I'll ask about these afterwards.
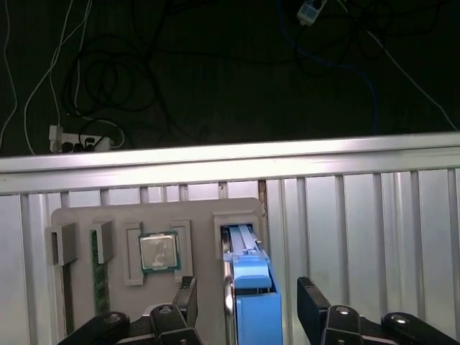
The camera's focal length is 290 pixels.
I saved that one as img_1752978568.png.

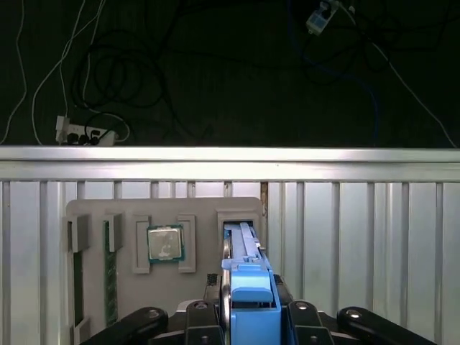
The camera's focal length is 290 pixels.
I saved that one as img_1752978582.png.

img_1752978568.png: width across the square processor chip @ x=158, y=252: 36 millimeters
